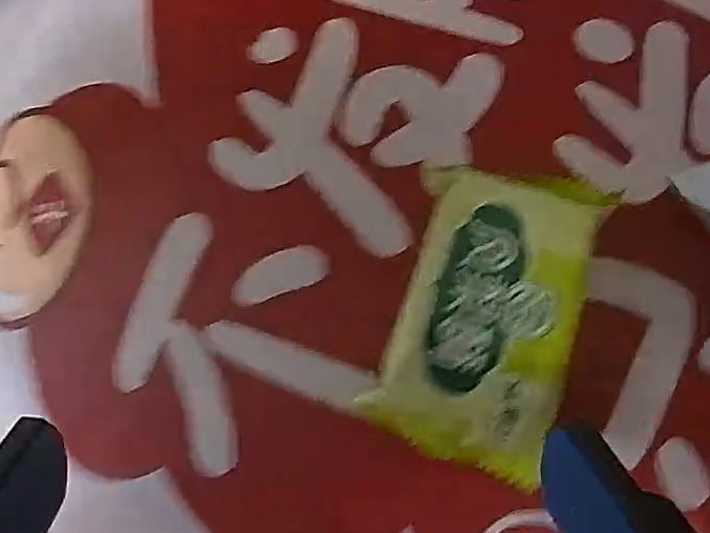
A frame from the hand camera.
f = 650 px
(1) What is the length of the green snack packet at its widest or tallest, whichever is longer? I need it in m. Round it.
Solution: about 0.07m
(2) How far away from the viewer does the green snack packet sit? I need it in m. Round it.
Solution: about 0.14m
